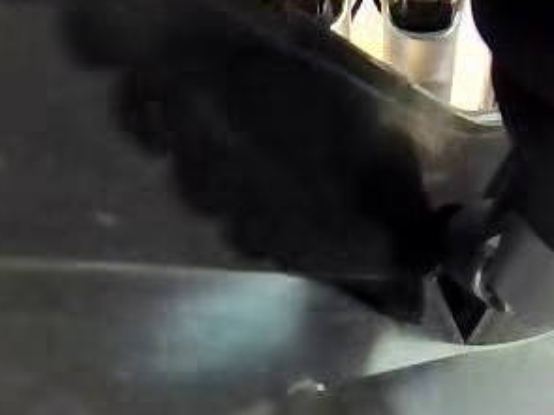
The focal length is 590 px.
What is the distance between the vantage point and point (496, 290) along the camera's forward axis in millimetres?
98

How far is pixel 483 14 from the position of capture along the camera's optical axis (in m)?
0.067

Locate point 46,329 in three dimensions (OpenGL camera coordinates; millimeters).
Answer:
(-31, -17, -85)

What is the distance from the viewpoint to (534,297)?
93mm

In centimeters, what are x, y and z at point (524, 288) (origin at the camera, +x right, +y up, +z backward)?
(4.1, -1.3, -9.2)

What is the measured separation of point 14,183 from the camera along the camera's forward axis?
0.284 ft

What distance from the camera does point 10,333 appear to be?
81mm

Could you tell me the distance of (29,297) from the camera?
87 millimetres

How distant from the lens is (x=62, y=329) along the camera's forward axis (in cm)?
8.6

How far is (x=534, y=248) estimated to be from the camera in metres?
0.085

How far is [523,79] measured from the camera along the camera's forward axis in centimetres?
6.4

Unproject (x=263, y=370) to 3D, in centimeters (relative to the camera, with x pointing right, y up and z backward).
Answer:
(-0.2, -2.7, -9.8)
